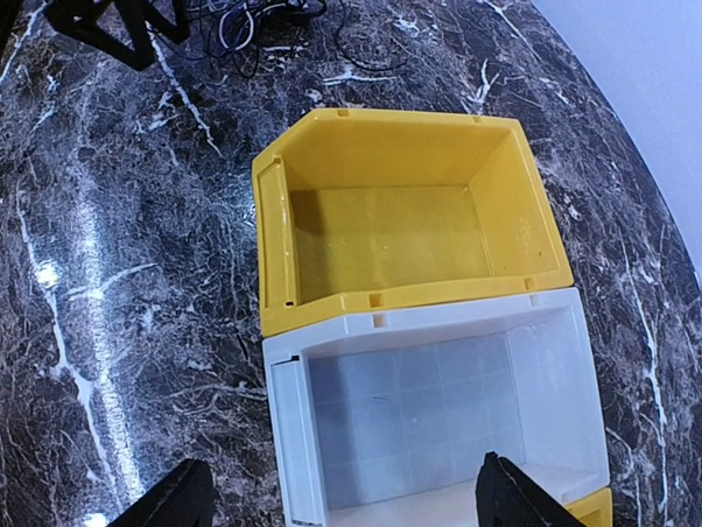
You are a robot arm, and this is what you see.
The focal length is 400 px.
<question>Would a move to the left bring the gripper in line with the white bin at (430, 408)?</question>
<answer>no</answer>
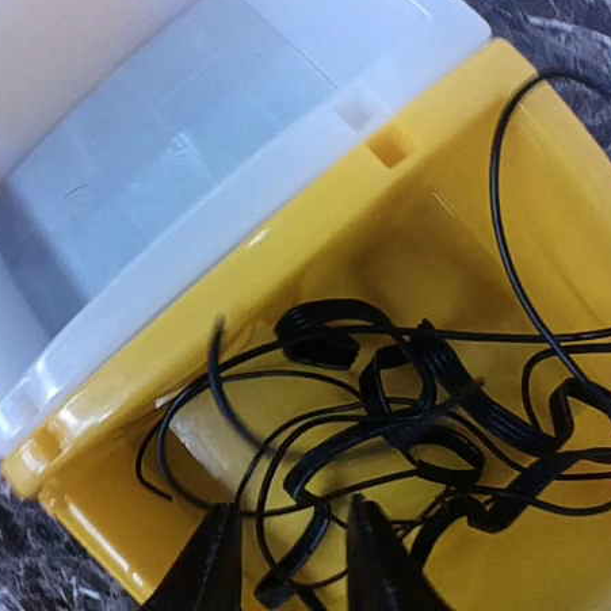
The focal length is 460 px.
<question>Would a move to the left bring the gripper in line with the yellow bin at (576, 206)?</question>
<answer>no</answer>
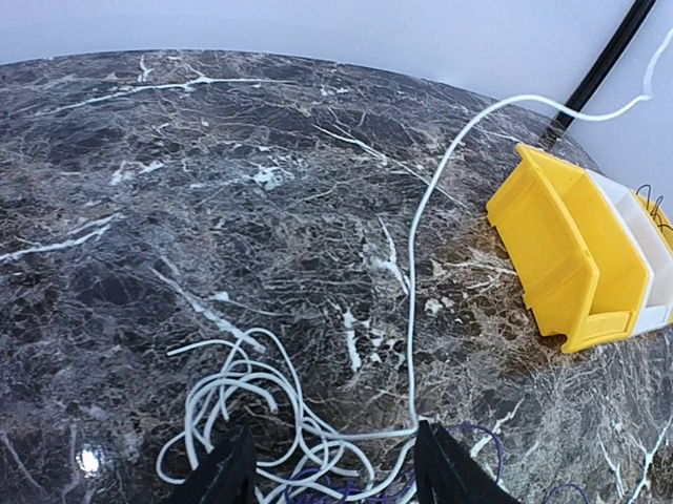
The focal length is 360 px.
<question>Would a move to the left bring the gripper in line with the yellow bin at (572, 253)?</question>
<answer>no</answer>
